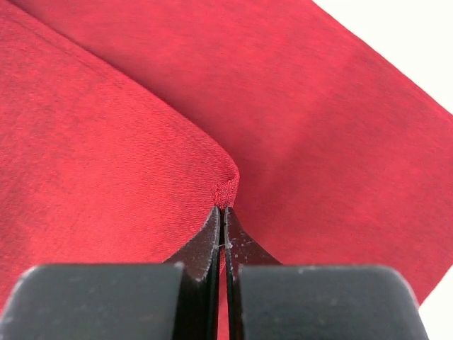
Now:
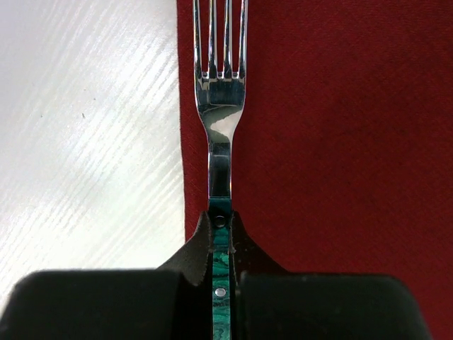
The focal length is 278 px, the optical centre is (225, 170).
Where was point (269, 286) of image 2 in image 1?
on the gripper
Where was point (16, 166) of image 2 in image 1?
out of view
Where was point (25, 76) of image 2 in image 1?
out of view
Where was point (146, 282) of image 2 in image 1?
on the gripper
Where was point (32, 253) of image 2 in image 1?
out of view
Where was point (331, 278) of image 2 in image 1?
on the gripper
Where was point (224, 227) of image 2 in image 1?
on the gripper
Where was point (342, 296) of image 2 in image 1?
on the gripper
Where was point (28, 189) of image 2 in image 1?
out of view
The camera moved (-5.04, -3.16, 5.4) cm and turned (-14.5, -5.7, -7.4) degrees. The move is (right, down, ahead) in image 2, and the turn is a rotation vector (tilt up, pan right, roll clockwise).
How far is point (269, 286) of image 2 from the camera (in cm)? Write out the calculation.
Match in image 1: it moves with the camera, so can't triangulate
Depth by eye ≈ 3.6 cm
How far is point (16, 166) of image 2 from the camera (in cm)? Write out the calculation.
Match in image 1: out of view, so can't triangulate
Depth by eye ≈ 17.7 cm
